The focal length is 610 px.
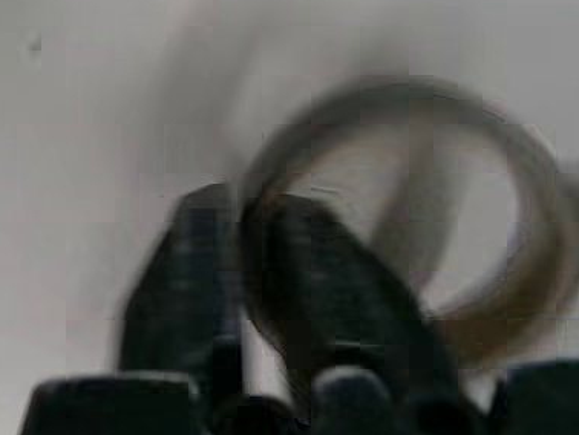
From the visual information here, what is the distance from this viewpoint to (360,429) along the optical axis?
59mm

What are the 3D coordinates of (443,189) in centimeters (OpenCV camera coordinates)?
(3.0, -0.6, 12.5)

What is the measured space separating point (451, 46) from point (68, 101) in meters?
0.072

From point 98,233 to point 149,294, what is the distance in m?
0.026

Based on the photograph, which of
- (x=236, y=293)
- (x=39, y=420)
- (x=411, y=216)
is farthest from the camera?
(x=411, y=216)

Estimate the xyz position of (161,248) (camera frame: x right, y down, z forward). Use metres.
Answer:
(-0.021, 0.005, 0.096)

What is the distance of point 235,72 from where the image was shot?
10.9 cm

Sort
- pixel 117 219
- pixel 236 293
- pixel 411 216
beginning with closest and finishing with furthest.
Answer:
pixel 236 293, pixel 117 219, pixel 411 216

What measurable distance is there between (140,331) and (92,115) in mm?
49

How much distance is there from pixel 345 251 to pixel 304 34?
0.144 feet

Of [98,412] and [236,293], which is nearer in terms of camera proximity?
[98,412]

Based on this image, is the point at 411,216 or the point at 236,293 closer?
the point at 236,293

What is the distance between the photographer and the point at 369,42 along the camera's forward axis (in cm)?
11.4

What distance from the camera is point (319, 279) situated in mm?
84

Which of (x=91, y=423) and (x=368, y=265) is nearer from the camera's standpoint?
(x=91, y=423)

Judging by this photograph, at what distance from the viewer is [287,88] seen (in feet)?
0.360

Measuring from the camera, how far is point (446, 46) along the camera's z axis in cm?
11.7

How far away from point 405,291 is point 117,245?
0.049 meters

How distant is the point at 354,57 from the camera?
113 millimetres

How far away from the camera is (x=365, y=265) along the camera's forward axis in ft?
0.290

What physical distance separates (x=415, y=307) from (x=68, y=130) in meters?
0.066

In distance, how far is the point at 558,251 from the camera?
0.392 ft

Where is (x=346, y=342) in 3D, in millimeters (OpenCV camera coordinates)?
(6, 14, 71)
